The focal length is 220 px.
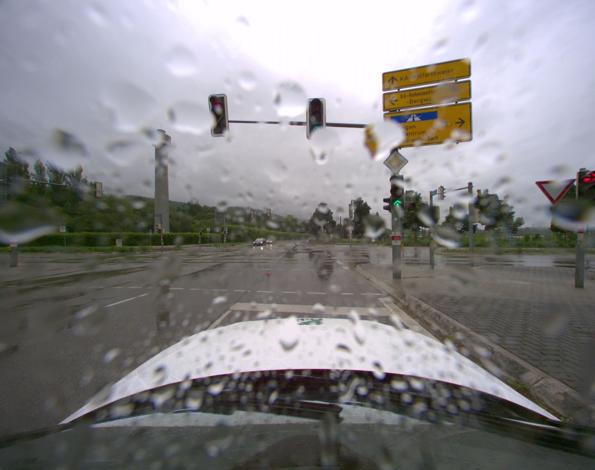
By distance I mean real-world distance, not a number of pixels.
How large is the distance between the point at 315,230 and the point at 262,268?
53.4m

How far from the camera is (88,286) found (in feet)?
23.9

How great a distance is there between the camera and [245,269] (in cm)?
1015

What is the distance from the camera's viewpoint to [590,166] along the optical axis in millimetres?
6157

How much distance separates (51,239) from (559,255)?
218 feet

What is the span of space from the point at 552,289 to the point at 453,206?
53651mm

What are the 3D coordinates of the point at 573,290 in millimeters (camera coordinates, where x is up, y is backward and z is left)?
(-1526, -6094, -7449)

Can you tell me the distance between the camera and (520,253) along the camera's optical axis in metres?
16.3

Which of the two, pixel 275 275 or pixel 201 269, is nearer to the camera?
pixel 275 275

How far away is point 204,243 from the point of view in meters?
53.3

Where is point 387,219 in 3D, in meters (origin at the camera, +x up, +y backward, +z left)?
(0.47, -7.71, -2.96)

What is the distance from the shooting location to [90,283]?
7717 mm

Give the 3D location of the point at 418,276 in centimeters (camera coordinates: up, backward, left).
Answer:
(-150, -797, -418)

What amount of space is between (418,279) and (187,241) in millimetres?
49779

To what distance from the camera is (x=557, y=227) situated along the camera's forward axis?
45285mm

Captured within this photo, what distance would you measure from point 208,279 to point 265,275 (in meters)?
2.02

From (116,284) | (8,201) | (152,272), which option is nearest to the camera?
(116,284)

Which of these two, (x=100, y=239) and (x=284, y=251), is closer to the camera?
(x=284, y=251)

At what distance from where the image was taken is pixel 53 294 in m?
6.36

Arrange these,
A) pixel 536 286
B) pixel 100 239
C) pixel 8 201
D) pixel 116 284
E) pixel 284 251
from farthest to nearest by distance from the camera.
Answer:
pixel 100 239, pixel 284 251, pixel 8 201, pixel 116 284, pixel 536 286

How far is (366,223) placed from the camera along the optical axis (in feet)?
147

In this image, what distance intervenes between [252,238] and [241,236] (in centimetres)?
549

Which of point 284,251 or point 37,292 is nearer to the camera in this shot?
point 37,292
